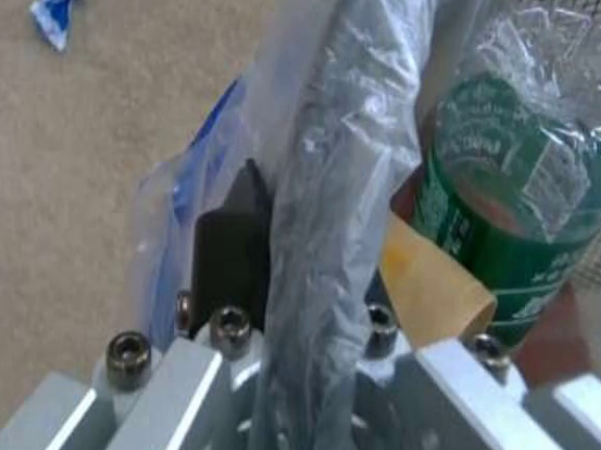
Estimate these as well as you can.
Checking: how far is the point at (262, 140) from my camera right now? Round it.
Around 12 centimetres.
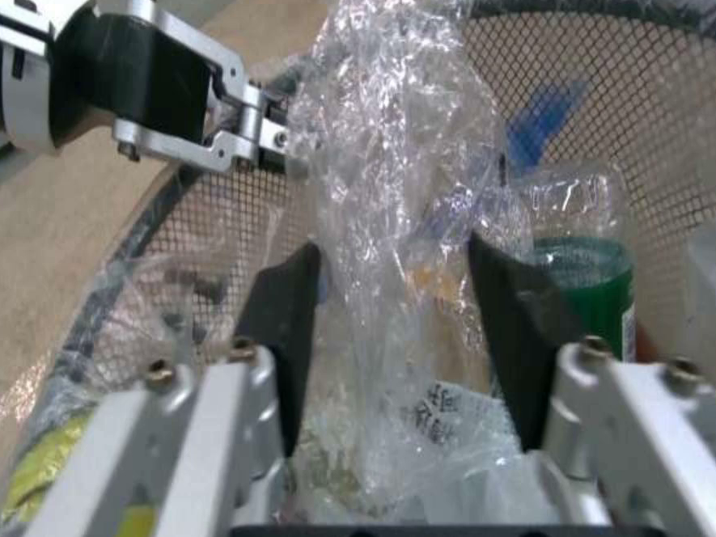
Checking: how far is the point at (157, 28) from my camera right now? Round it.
Around 14 centimetres.
